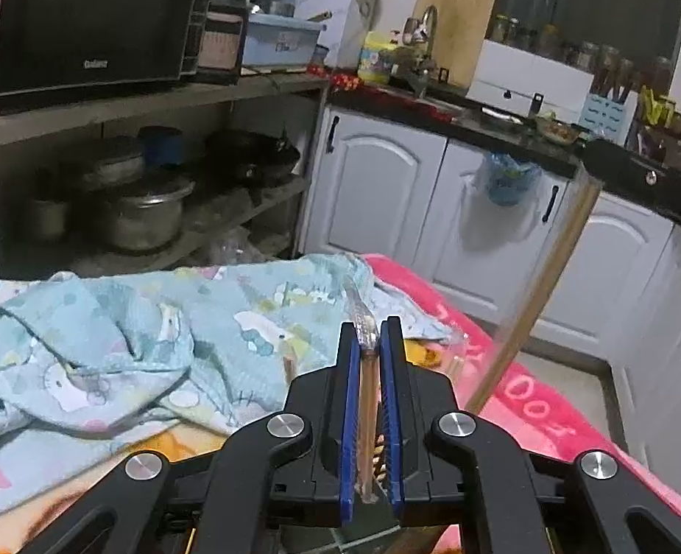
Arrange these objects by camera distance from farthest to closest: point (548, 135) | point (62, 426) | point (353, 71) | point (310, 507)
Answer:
point (353, 71) > point (548, 135) > point (62, 426) > point (310, 507)

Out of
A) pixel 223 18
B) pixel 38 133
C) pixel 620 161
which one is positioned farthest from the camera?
pixel 223 18

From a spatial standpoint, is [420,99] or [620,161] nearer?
[620,161]

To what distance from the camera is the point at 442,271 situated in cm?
157.9

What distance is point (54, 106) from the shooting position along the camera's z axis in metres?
0.553

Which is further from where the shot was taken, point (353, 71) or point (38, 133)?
point (353, 71)

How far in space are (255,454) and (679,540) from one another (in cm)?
7.0

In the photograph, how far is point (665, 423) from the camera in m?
0.958

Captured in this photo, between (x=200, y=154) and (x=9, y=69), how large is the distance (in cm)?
104.5

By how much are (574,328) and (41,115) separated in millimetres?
1662

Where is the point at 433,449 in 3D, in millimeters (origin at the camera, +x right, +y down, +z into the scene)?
(17, 32, 79)

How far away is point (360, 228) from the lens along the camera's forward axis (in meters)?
1.617

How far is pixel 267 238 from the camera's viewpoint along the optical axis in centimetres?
157.2

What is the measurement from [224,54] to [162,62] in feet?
0.751

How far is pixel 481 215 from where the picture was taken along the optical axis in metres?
1.435

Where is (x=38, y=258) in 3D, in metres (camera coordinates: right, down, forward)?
(-0.625, -0.021, 0.789)

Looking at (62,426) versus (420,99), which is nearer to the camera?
(62,426)

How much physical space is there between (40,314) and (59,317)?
2.3 centimetres

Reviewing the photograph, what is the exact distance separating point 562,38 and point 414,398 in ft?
6.719

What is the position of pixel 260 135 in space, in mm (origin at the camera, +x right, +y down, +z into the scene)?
(-287, -494, 1528)

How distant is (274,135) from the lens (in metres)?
1.561

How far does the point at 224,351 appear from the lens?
1.578 ft

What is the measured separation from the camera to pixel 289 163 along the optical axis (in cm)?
140.3
